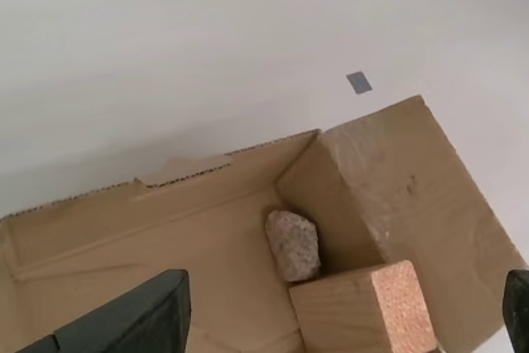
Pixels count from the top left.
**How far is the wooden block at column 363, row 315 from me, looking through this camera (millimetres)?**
344

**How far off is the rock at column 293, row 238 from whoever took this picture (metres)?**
0.431

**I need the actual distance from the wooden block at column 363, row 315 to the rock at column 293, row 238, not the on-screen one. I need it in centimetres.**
10.9

